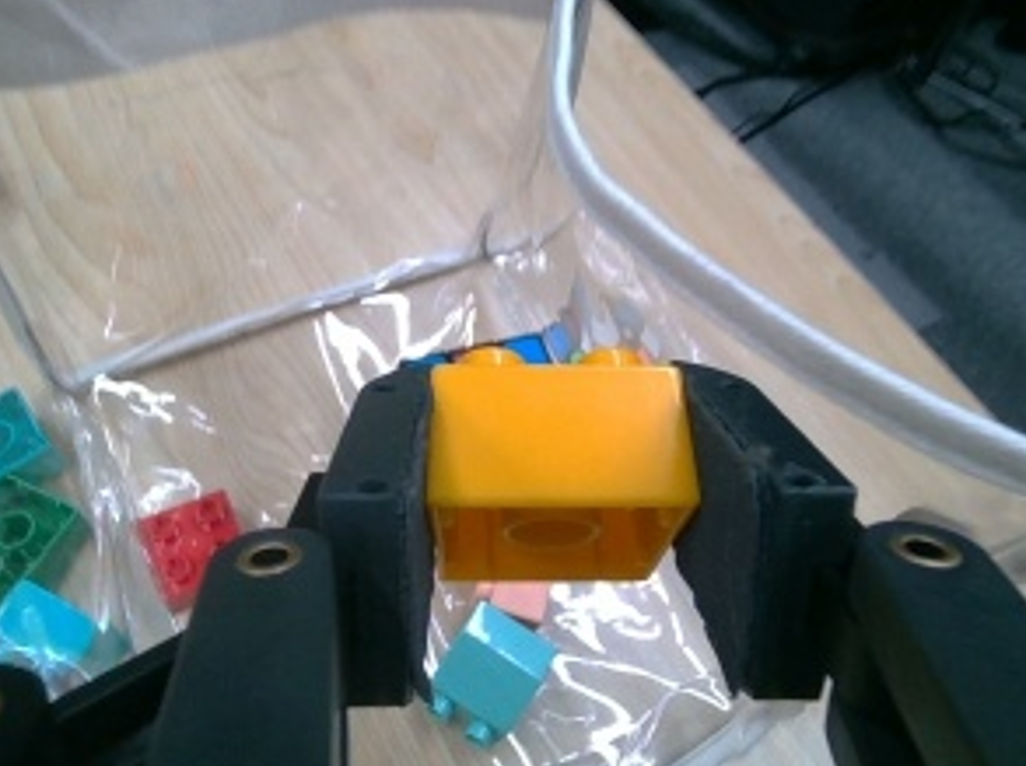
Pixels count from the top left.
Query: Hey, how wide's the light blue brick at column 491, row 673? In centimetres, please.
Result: 3.2 centimetres or so.
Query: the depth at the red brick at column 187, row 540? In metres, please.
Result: I'd say 0.267 metres.
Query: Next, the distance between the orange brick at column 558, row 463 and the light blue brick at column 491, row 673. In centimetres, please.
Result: It's about 18.3 centimetres.
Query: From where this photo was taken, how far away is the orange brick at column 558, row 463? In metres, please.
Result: It's roughly 0.091 metres from the lens.
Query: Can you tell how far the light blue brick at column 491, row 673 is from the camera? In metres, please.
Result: Looks like 0.251 metres.
